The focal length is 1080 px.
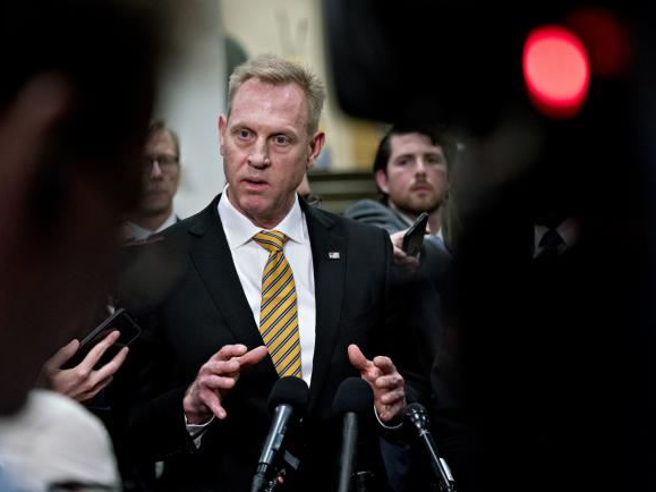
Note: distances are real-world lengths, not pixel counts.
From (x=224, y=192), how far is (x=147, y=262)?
1.24 feet

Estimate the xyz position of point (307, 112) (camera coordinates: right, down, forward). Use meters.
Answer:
(-0.07, -0.48, 3.92)

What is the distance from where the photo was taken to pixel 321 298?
3.64 m

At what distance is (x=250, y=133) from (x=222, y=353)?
904 mm

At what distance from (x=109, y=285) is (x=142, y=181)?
0.18 metres

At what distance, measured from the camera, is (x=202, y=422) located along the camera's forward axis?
3420 millimetres

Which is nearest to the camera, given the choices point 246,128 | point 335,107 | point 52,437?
point 52,437

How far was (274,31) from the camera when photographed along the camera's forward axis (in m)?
6.32

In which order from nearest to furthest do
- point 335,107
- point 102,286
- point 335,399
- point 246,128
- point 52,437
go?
point 52,437
point 102,286
point 335,107
point 335,399
point 246,128

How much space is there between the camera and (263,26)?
20.2ft

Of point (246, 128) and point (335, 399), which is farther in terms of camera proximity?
point (246, 128)

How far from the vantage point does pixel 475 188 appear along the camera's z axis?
1.86 metres

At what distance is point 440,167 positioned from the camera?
514 centimetres

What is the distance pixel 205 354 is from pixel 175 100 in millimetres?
2465

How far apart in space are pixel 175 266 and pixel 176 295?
121 mm

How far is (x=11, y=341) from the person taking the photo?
988 millimetres

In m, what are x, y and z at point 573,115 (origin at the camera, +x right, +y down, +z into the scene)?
(0.38, -0.20, 1.66)

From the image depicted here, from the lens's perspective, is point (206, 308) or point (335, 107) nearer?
point (335, 107)

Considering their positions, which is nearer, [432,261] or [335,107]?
[335,107]

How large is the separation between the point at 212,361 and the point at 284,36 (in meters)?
4.90

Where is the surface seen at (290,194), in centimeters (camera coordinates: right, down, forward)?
(-13, -18, 382)

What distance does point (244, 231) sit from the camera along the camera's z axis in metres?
3.72

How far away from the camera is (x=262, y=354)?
3.19 metres
